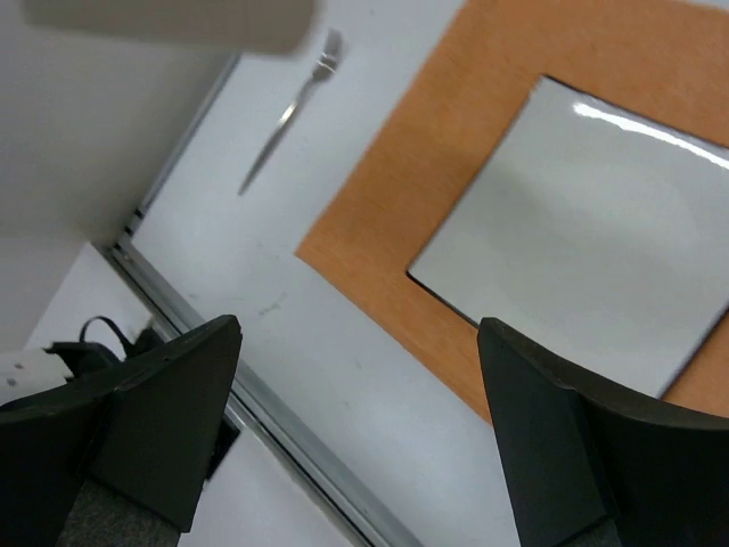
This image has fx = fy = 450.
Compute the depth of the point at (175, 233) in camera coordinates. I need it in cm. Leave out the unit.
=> 58.7
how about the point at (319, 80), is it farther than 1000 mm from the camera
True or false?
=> False.
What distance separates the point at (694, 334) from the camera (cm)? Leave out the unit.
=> 31.3
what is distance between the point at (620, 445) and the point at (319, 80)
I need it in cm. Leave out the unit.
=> 54.3
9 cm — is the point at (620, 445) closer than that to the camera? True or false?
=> True.
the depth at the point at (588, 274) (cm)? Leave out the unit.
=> 35.0
